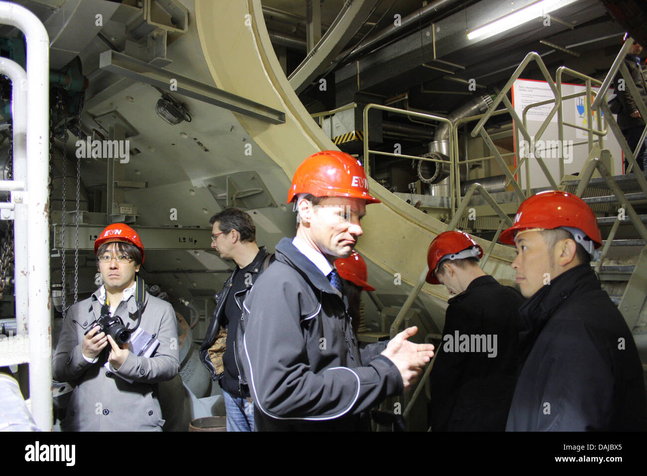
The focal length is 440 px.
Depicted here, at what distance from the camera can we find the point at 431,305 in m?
4.10

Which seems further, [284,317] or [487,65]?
[487,65]

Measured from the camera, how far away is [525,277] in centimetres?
176

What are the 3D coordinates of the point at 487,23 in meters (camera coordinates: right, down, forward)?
(2.66, -3.47, 7.16)

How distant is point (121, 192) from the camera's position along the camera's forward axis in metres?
3.94

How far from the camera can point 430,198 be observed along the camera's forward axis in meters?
6.81

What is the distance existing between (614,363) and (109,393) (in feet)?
6.72

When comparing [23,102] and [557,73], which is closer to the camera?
[23,102]

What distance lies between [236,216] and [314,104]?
9021mm

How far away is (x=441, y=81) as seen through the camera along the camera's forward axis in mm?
9539

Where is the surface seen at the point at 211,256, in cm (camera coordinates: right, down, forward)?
(-117, 19, 461)

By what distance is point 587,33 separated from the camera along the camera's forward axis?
7875mm

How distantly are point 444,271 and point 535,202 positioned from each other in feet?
2.88

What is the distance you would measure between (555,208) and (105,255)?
7.08ft

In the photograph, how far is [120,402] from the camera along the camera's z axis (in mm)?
2070

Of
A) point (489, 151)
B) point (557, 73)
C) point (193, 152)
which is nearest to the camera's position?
point (193, 152)

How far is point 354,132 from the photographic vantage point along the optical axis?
880 centimetres

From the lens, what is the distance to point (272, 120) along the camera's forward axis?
3.29 metres

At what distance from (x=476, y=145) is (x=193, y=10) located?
10362 millimetres

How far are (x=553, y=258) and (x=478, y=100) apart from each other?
9.49m

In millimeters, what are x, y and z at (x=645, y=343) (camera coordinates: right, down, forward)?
(2173, 713, 2980)

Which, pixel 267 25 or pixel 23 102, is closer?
pixel 23 102

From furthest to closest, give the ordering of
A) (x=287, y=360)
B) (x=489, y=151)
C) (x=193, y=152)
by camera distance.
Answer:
(x=489, y=151) > (x=193, y=152) > (x=287, y=360)
